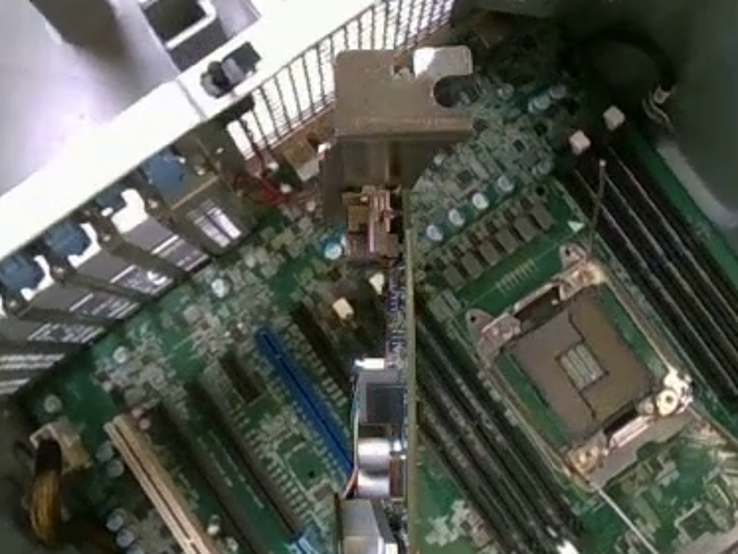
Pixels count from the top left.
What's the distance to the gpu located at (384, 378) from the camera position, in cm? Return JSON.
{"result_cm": 14.4}
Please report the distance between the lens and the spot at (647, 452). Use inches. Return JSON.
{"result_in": 14.6}
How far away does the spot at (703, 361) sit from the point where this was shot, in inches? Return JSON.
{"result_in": 14.7}
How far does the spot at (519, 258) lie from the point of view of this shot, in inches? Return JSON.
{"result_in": 15.0}
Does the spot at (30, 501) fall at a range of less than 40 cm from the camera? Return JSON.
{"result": true}
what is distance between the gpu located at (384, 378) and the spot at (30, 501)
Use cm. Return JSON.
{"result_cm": 22.2}
